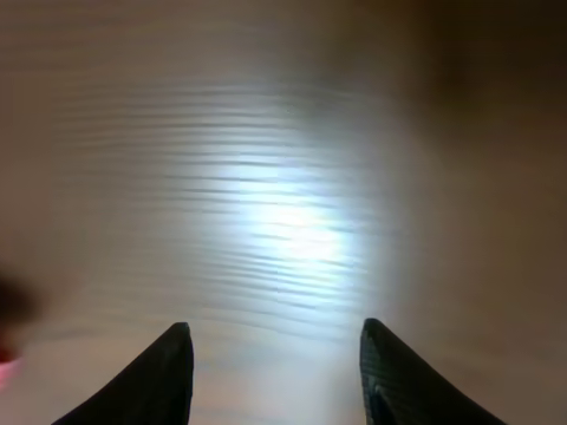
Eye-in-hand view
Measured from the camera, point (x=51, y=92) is 14.3 cm away.
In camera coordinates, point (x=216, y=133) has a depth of 13.9 cm.
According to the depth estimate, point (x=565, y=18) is 10.5 cm from the camera.
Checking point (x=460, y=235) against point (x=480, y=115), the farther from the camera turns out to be point (x=460, y=235).
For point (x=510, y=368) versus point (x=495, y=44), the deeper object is point (x=510, y=368).
